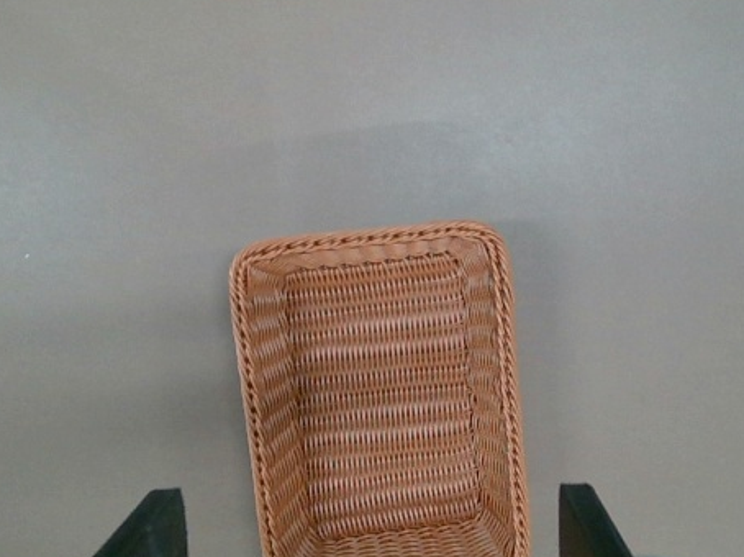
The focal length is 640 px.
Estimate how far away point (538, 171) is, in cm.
60.1
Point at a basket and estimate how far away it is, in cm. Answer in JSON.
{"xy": [372, 336], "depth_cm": 61.5}
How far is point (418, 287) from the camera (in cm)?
61.0
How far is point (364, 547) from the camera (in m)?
0.622
